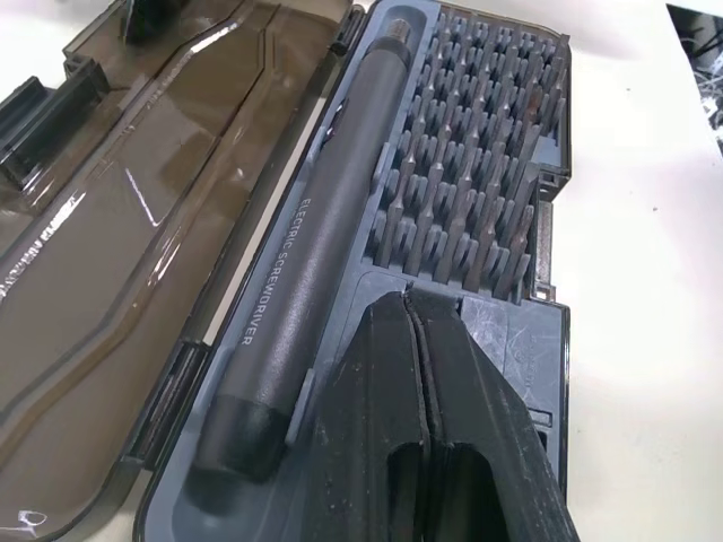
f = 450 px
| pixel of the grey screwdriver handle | (x=321, y=264) |
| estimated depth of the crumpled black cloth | can't see any crumpled black cloth |
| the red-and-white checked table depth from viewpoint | not in this picture |
